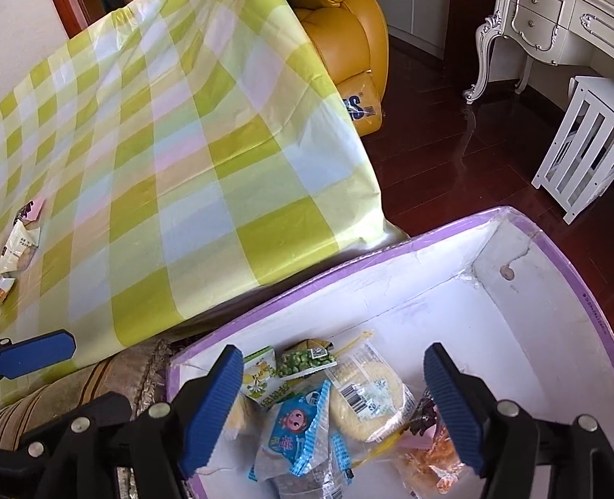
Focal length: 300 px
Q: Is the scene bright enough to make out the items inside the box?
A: Yes, the lighting is good enough to see the items in the box clearly.
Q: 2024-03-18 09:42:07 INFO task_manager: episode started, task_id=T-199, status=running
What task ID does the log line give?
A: T-199
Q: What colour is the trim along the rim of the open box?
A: Purple
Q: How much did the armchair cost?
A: Can't tell from the photo
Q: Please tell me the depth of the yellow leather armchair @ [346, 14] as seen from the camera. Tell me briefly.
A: Estimated at 0.781 m.
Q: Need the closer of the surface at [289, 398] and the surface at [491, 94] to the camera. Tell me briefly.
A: Looks like the surface at [289, 398].
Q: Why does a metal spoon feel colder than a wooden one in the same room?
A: Metal conducts heat away from your hand faster than wood does.
